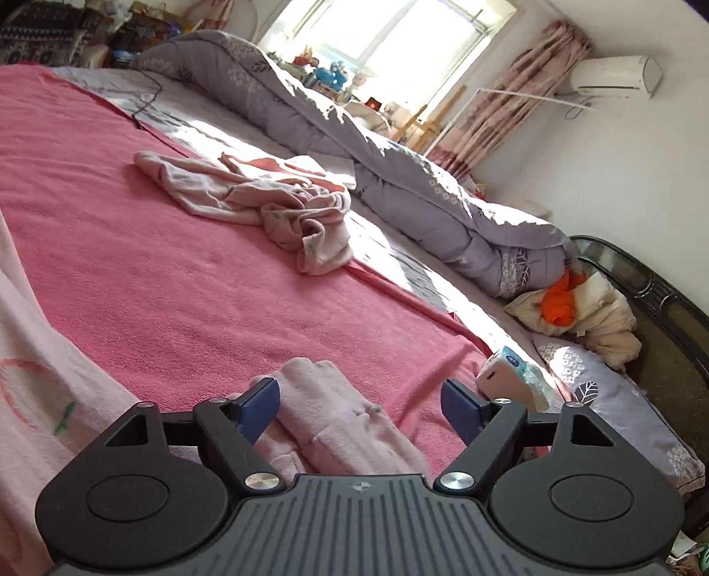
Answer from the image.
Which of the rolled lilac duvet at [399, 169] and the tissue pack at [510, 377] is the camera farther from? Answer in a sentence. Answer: The rolled lilac duvet is further.
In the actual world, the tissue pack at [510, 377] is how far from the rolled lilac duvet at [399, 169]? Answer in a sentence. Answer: The distance is about 30.4 inches.
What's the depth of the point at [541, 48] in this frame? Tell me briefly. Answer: About 66.3 inches from the camera.
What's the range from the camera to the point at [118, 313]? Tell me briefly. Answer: Maybe 6.4 inches.
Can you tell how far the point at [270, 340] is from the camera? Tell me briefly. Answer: Estimated at 9.7 inches.
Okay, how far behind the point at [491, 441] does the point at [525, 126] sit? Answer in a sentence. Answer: The point at [525, 126] is 81.1 inches farther back.
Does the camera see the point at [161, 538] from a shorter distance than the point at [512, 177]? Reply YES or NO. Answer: YES
